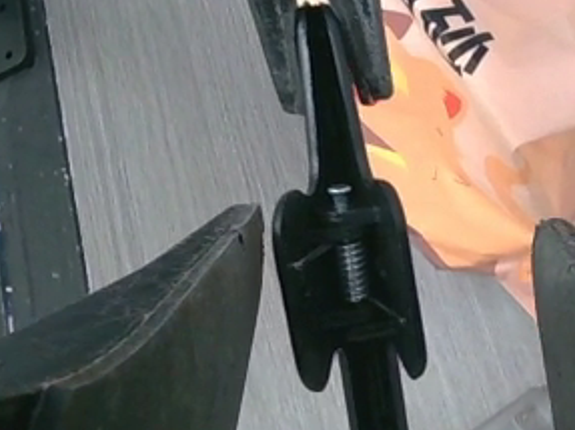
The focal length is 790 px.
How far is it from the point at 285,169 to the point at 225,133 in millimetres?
49

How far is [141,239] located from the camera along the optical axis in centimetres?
50.5

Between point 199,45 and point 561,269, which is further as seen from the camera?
point 199,45

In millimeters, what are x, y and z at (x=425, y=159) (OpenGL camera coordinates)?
(58, 24, -327)

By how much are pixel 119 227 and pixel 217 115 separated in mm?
94

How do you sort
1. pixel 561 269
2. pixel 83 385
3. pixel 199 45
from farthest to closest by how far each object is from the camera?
pixel 199 45
pixel 561 269
pixel 83 385

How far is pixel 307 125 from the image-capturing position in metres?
0.15

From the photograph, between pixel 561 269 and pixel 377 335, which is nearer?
pixel 561 269

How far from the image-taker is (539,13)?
10.61 inches

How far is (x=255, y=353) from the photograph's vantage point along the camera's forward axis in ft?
1.50

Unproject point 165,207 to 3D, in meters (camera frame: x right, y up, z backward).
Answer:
(-0.073, 0.006, -0.501)

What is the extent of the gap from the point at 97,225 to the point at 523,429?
0.967 feet

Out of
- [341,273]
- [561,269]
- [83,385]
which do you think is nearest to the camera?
[83,385]

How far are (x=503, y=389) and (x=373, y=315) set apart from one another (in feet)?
0.88

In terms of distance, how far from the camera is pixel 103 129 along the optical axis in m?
0.53

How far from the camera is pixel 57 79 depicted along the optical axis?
1.839 ft

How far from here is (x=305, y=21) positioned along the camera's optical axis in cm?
14.8

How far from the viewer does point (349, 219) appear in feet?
0.48

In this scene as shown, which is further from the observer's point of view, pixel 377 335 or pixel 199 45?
pixel 199 45

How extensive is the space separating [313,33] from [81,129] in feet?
1.38

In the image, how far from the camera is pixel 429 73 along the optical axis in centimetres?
27.6

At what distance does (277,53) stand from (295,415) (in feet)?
1.05

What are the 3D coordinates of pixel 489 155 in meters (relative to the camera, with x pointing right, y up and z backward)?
(0.069, 0.020, -0.262)
